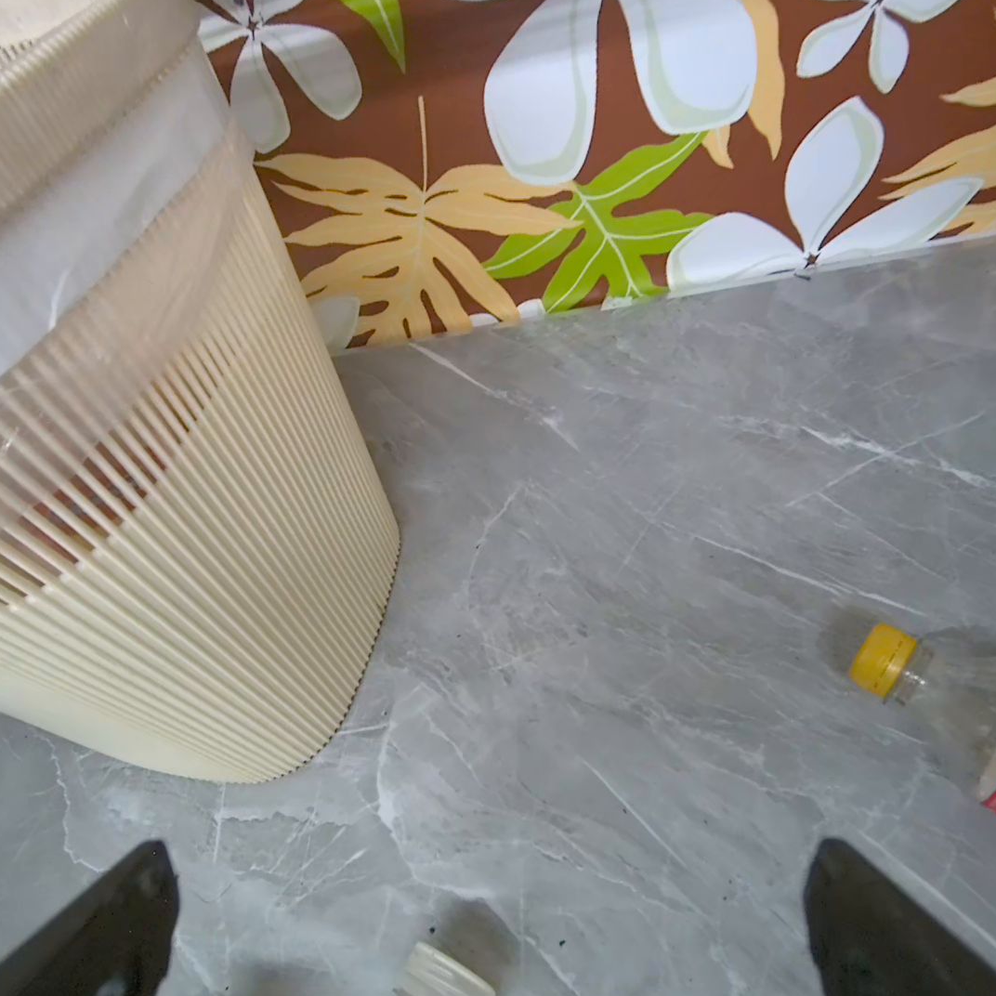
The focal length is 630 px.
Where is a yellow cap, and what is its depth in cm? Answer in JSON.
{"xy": [884, 655], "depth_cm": 27.9}
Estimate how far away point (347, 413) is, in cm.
35.0
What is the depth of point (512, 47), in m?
0.42
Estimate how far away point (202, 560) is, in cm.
24.0
